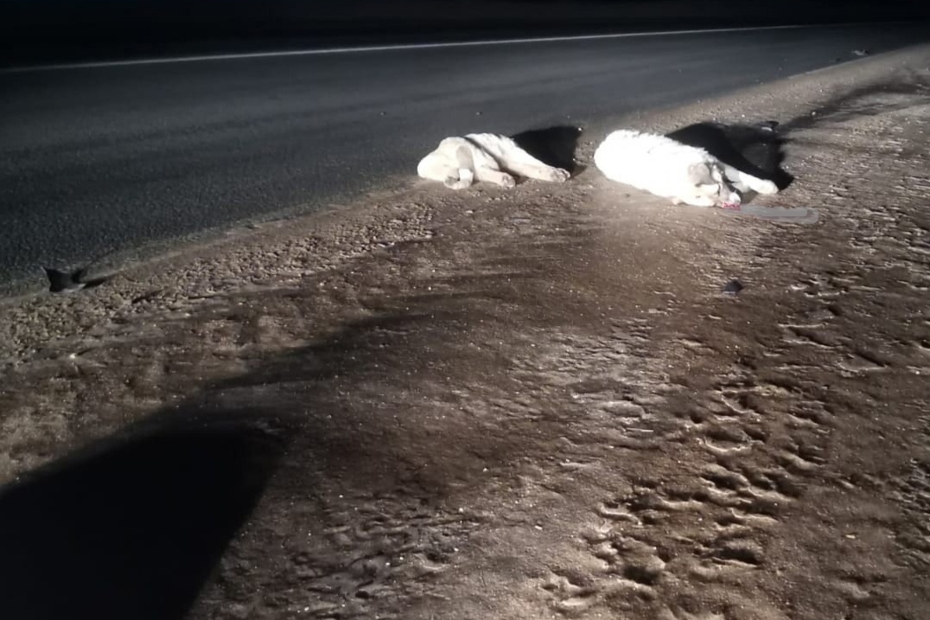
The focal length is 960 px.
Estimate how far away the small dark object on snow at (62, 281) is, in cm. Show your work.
Opposite edges: (44, 273), (87, 272)
True size ≈ 26.1 cm
Size in pixels = √((87 − 44)² + (273 − 272)²) = 43 px
Depth = focal length × true size / size in pixels = 960 × 26.1 / 43 = 582.7 cm
